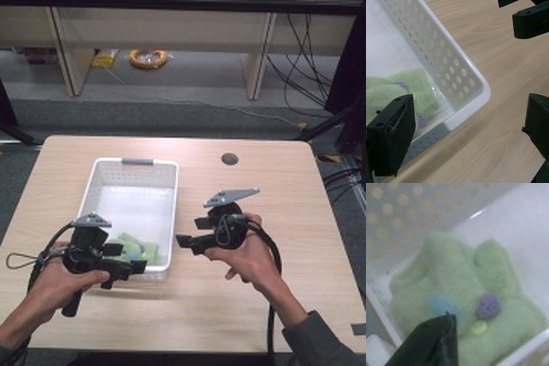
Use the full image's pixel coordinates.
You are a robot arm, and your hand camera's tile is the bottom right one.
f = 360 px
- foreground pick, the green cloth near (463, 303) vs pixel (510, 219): the green cloth near (463, 303)
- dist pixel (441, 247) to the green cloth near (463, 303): 4.6 cm
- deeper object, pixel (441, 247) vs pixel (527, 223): pixel (527, 223)
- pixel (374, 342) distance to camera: 18.8 cm
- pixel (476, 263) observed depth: 25.3 cm
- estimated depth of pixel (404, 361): 7.5 cm
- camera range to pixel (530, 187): 35.4 cm
